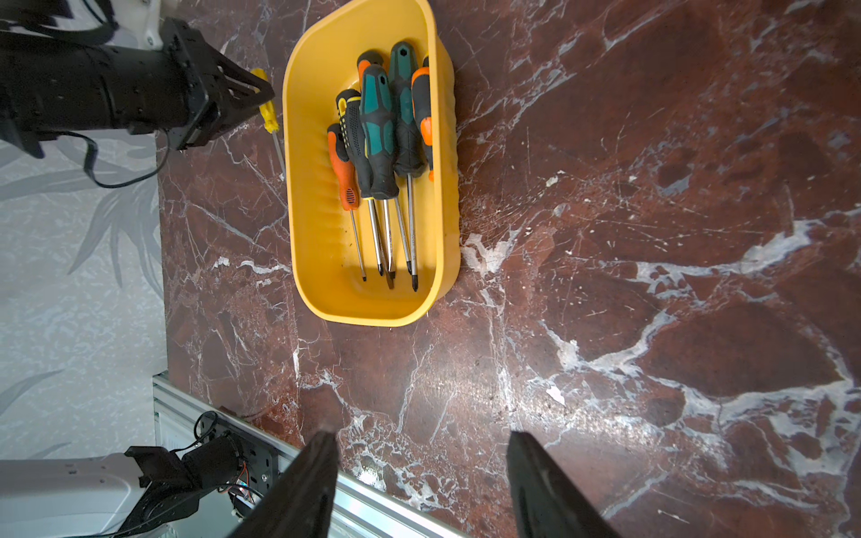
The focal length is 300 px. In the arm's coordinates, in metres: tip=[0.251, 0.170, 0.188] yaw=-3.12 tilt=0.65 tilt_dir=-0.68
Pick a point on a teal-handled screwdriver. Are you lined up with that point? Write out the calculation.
Teal-handled screwdriver: at (402, 64)
Spot straight below the gripper: (532, 323)
Offset right in the picture ≈ -0.108 m
Offset up in the picture ≈ 0.207 m
Picture right, in the arm's axes = (cos(yaw), sin(yaw)) = (cos(-3.12), sin(-3.12)) = (-1.000, -0.022)
Picture up, in the arm's axes = (-sin(yaw), cos(yaw)) = (0.022, -1.000)
Move = offset right * picture right + offset up * picture up = -0.108 * (-1.000, -0.022) + 0.207 * (0.022, -1.000) = (0.113, -0.205) m
New position = tip + move = (0.251, 0.170) + (0.113, -0.205) = (0.364, -0.035) m
Distance to move = sqrt(0.113^2 + (-0.205)^2) = 0.234 m
Lined up (within 0.02 m)? 0.234 >= 0.02, so no
